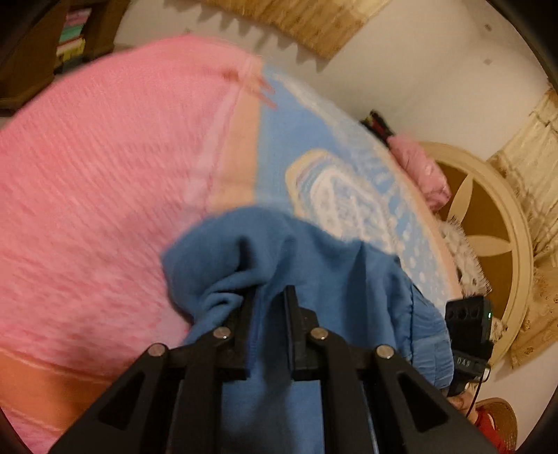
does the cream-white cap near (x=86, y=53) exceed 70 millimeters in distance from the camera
Cream-white cap not found.

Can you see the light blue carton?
No.

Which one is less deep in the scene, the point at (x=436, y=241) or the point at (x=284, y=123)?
point at (x=284, y=123)

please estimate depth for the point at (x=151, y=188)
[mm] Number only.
132

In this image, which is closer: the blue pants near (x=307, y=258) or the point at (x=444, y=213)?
blue pants near (x=307, y=258)

